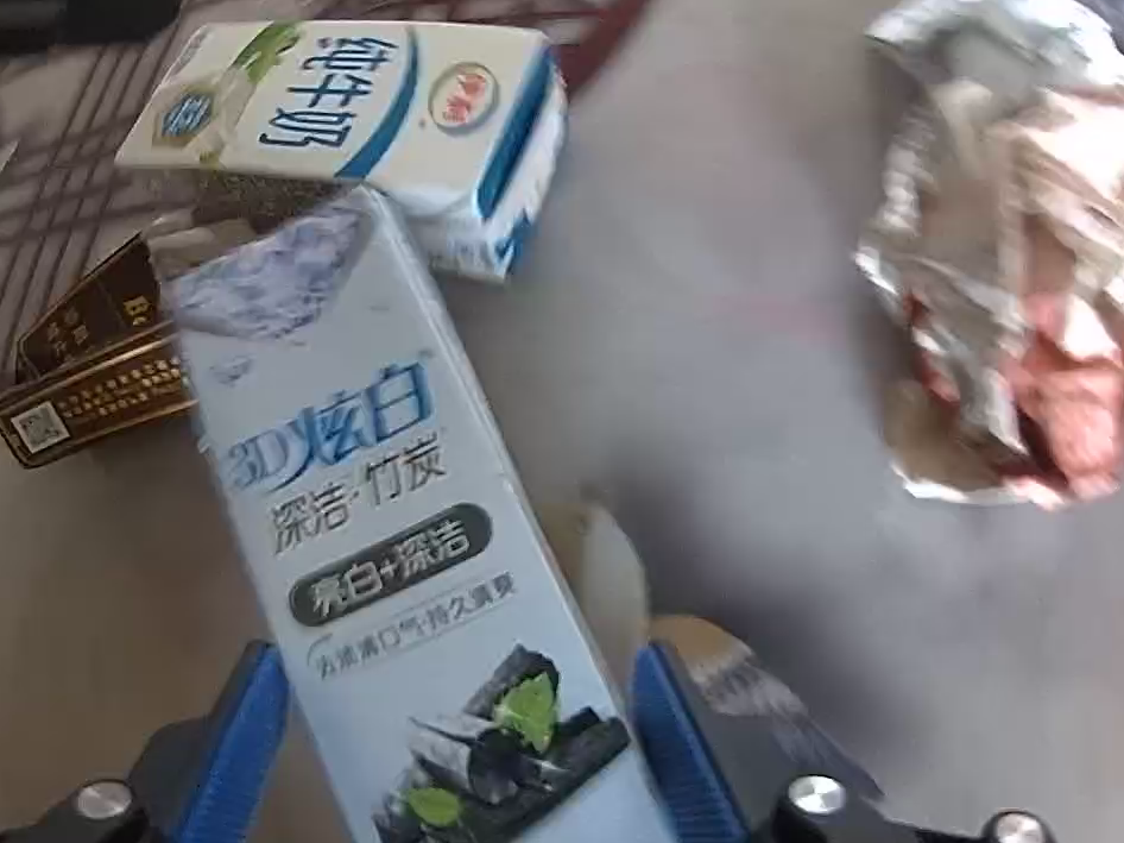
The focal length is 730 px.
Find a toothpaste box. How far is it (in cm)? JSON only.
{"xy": [481, 761], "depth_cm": 10.4}
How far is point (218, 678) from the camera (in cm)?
16.7
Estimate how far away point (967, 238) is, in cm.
10.1
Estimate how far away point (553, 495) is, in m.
0.16
